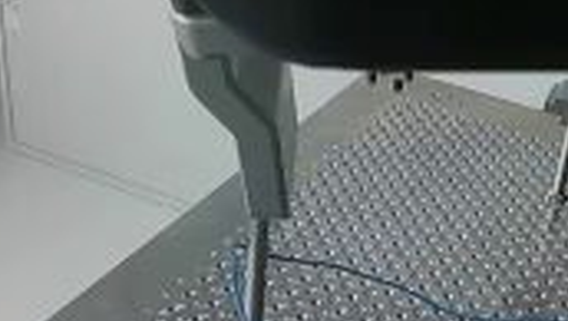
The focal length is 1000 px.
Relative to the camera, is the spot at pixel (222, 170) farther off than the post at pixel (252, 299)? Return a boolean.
true
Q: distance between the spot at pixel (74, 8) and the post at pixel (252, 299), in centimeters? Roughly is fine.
137 centimeters
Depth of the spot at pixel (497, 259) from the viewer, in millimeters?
Roughly 780 millimeters.
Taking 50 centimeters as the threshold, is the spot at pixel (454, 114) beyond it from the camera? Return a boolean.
true
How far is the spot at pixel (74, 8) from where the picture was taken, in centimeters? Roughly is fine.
It's roughly 191 centimeters from the lens.
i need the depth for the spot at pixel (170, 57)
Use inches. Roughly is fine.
73 inches or so.
